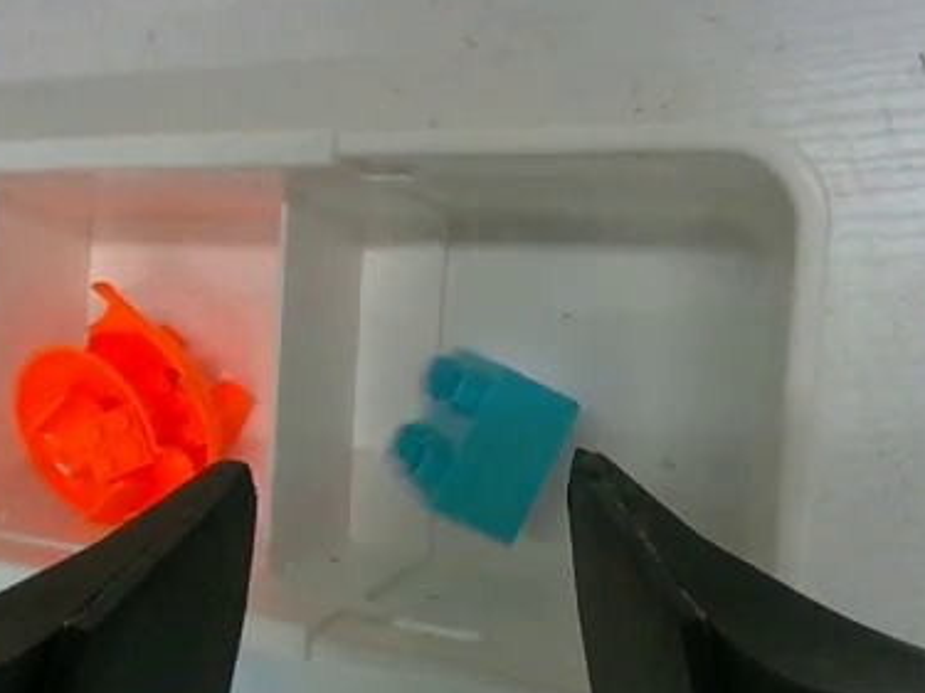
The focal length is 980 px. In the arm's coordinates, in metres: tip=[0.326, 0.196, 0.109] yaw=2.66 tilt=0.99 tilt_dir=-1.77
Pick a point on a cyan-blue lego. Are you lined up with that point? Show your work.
Cyan-blue lego: pixel (484, 445)
Going straight down, the gripper lands at: (535, 459)
Offset right in the image ~ -0.009 m
Offset up in the image ~ 0.003 m
Image right, in the arm's axes = (cos(yaw), sin(yaw)) = (cos(2.66), sin(2.66)) = (-0.886, 0.463)
Image up, in the arm's axes = (-sin(yaw), cos(yaw)) = (-0.463, -0.886)
Move = offset right * image right + offset up * image up = -0.009 * (-0.886, 0.463) + 0.003 * (-0.463, -0.886) = (0.007, -0.007) m
Target = tip + move = (0.326, 0.196) + (0.007, -0.007) = (0.333, 0.189) m
Distance to move = sqrt(0.007**2 + (-0.007)**2) = 0.010 m
Lined up (within 0.02 m)? 0.010 < 0.02, so yes
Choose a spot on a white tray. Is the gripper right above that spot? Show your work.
White tray: pixel (640, 265)
Going straight down, the gripper lands at: (535, 459)
Offset right in the image ~ 0.020 m
Offset up in the image ~ 0.042 m
Image right, in the arm's axes = (cos(yaw), sin(yaw)) = (cos(2.66), sin(2.66)) = (-0.886, 0.463)
Image up, in the arm's axes = (-sin(yaw), cos(yaw)) = (-0.463, -0.886)
Move = offset right * image right + offset up * image up = 0.020 * (-0.886, 0.463) + 0.042 * (-0.463, -0.886) = (-0.037, -0.028) m
Target = tip + move = (0.326, 0.196) + (-0.037, -0.028) = (0.289, 0.168) m
Distance to move = sqrt((-0.037)**2 + (-0.028)**2) = 0.046 m
Lined up (within 0.02 m)? 0.046 >= 0.02, so no
